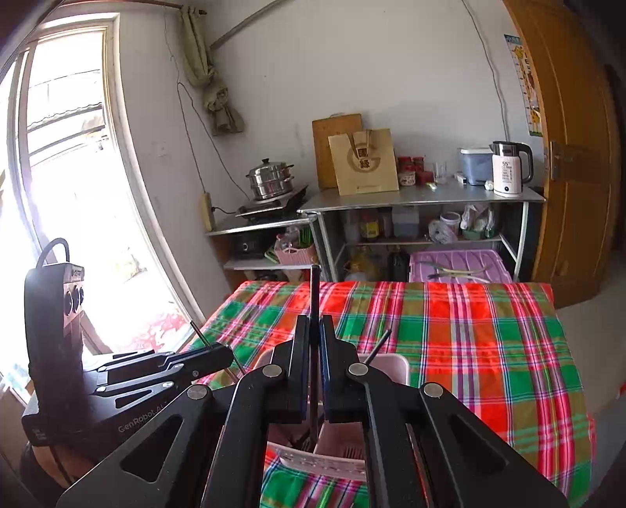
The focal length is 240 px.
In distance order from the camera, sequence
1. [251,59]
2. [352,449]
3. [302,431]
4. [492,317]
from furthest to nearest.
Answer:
[251,59], [492,317], [302,431], [352,449]

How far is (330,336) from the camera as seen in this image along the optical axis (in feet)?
0.330

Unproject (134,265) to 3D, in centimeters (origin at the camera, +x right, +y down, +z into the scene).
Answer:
(-291.2, 6.1, 319.3)

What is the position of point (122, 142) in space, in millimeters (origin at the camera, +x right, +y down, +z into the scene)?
(-1019, -650, 873)

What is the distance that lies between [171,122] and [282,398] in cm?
154.7

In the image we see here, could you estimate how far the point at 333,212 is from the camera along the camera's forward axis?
129.0cm

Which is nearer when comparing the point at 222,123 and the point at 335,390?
the point at 335,390

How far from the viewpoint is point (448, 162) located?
1.143m

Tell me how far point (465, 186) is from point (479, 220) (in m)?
0.266

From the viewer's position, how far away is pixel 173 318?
1.853m

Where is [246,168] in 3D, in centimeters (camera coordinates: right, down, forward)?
(-47.0, -68.3, 161.1)

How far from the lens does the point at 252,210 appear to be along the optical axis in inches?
49.44

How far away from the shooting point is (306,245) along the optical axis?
4.102 feet

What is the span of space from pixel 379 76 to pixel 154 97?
4.272ft

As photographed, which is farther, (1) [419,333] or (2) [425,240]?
(2) [425,240]

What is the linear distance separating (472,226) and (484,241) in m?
0.115

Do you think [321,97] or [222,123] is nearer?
[321,97]

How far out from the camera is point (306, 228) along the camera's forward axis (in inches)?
49.79

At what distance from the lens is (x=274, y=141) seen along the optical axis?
145.6 cm

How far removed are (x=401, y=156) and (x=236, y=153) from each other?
1143mm

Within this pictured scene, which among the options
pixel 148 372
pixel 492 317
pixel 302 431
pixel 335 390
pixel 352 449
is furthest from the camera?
pixel 492 317

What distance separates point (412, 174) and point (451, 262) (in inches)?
20.24

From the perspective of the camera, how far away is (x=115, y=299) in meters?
2.508
